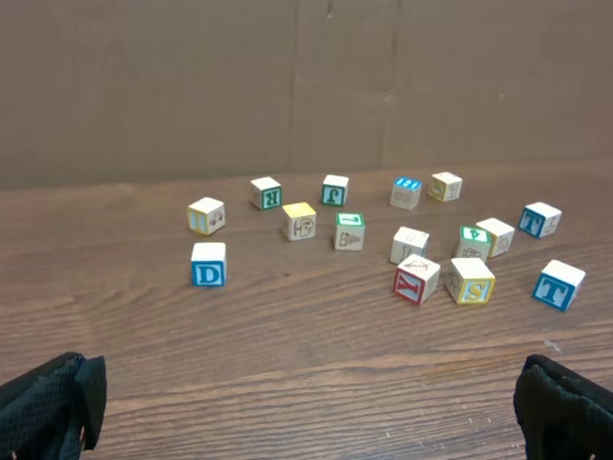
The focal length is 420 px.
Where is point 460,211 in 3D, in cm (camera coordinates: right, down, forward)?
(20.0, -2.4, 54.7)

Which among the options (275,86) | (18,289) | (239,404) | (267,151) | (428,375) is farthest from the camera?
(267,151)

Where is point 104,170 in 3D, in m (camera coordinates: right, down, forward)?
(-0.285, -0.084, 0.575)

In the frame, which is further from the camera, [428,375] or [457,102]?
[457,102]

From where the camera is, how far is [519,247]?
47.6cm

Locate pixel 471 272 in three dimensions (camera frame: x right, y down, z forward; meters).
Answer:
(0.148, 0.038, 0.376)

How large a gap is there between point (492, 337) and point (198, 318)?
0.247 metres

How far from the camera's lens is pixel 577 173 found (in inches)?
26.98

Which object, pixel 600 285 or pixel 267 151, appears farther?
pixel 267 151

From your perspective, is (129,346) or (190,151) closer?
(129,346)

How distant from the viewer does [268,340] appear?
0.334 metres

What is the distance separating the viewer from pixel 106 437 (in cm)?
25.3

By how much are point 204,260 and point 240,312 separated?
5.8 cm

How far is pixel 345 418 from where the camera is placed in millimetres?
276

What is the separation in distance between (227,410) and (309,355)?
7.5 centimetres

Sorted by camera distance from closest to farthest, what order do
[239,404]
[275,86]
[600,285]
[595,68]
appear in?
[239,404] < [600,285] < [275,86] < [595,68]

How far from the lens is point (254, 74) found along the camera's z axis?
1.827 feet

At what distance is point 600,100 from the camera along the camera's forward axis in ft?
2.308

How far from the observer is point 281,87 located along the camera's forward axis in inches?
22.55

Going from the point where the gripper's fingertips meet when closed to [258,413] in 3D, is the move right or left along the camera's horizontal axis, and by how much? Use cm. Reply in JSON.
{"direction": "left", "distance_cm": 2.8}

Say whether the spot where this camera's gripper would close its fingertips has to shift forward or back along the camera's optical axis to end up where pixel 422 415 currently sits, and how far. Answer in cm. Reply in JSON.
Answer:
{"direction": "forward", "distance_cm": 18.6}

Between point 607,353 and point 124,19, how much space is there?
0.603m

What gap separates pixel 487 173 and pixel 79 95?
60.3cm

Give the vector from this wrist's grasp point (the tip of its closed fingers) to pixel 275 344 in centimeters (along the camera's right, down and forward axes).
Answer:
(-2.1, 5.7, 23.5)

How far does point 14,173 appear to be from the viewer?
0.551 metres

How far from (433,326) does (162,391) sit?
0.223m

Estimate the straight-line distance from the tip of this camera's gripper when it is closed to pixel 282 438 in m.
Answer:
0.193
